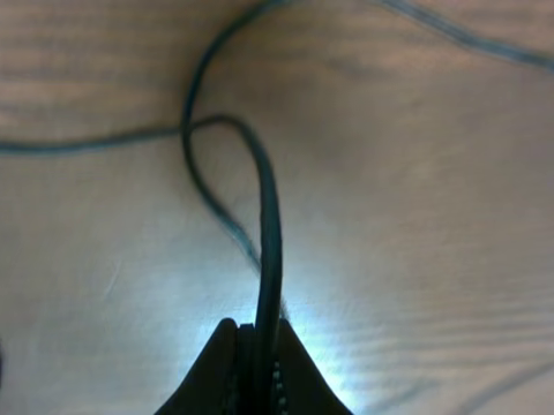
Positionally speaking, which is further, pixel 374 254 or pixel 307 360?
pixel 374 254

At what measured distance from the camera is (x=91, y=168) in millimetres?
194

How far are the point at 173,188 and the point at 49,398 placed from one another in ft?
0.45

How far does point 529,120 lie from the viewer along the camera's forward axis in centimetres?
22.4

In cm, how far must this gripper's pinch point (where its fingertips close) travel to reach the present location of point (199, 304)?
11.9

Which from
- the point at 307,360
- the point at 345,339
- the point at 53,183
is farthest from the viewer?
the point at 345,339

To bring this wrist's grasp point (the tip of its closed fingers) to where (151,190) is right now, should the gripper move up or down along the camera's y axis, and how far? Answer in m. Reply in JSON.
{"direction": "up", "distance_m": 0.043}

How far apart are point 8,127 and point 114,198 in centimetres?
6.6

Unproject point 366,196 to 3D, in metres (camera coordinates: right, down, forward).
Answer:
(0.050, -0.006, 0.214)

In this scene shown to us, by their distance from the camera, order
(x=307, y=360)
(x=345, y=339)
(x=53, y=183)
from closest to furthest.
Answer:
(x=307, y=360), (x=53, y=183), (x=345, y=339)

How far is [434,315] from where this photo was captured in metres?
0.22

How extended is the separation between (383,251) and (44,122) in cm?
19.8

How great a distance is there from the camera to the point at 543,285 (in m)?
0.23

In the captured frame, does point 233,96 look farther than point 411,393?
No

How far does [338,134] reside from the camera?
0.688 ft

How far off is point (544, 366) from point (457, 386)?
0.182ft

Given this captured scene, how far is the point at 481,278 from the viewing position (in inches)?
8.92

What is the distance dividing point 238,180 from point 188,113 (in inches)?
1.75

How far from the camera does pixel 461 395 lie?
0.755ft

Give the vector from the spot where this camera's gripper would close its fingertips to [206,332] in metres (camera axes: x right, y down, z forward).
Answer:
(-0.033, 0.036, 0.113)

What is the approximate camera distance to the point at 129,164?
196mm

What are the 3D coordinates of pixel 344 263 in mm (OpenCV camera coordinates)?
(38, 32, 215)

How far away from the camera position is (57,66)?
7.41 inches

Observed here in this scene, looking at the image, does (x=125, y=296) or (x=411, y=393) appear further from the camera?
(x=411, y=393)

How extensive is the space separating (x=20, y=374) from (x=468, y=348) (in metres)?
0.26

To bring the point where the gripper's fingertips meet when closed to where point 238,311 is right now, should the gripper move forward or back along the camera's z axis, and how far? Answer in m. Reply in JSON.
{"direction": "forward", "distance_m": 0.114}

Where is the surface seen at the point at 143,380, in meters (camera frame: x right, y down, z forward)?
(-0.075, 0.098, 0.205)
